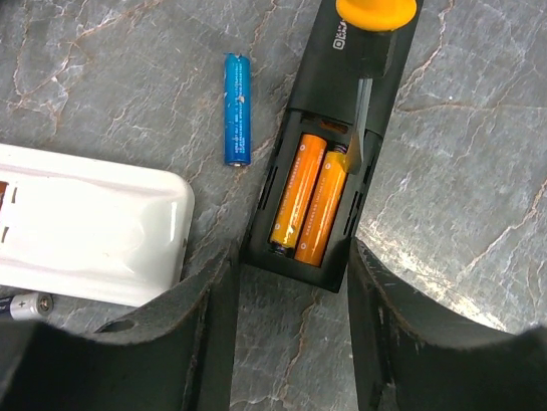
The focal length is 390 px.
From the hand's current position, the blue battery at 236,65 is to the left.
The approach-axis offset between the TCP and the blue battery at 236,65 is 5.7 centimeters.
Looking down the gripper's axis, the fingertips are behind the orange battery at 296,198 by 1.2 centimeters.
